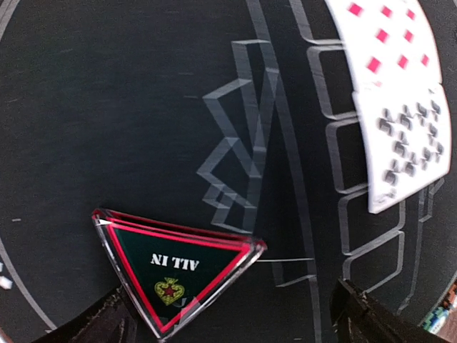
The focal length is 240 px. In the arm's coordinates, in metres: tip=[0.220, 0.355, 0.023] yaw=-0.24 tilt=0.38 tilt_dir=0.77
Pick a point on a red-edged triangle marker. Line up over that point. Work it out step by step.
Red-edged triangle marker: pixel (173, 269)
Going straight down, the gripper lands at: (231, 287)
Gap right in the picture ≈ -0.025 m
Gap up in the picture ≈ 0.018 m
Picture right, in the arm's axes = (cos(yaw), sin(yaw)) = (cos(-0.24), sin(-0.24)) = (0.971, -0.238)
Picture up, in the arm's axes = (-sin(yaw), cos(yaw)) = (0.238, 0.971)
Move = gap right × picture right + gap up × picture up = -0.025 × (0.971, -0.238) + 0.018 × (0.238, 0.971) = (-0.020, 0.023) m
Target = tip + move = (0.220, 0.355) + (-0.020, 0.023) = (0.200, 0.378) m
Length of the move = √((-0.020)² + 0.023²) = 0.030 m
Lined up to begin with (within 0.02 m)? 0.030 ≥ 0.02, so no
